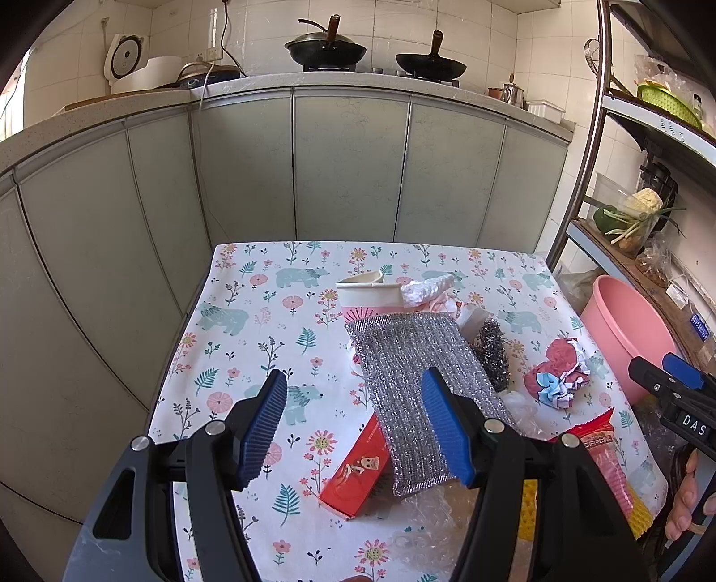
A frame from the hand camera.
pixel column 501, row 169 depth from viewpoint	36 in
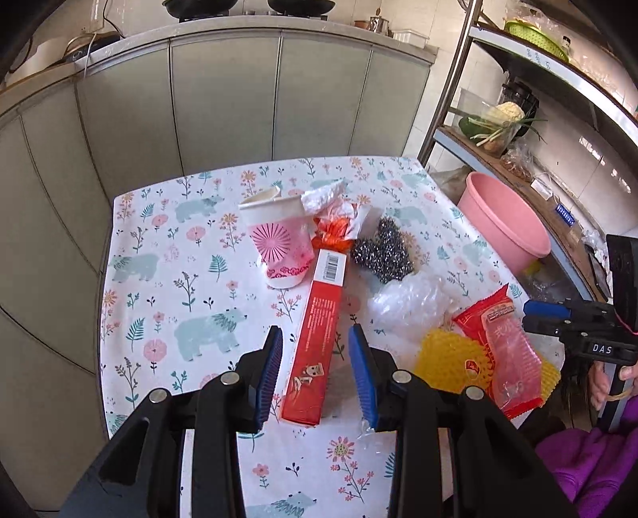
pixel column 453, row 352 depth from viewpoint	6 in
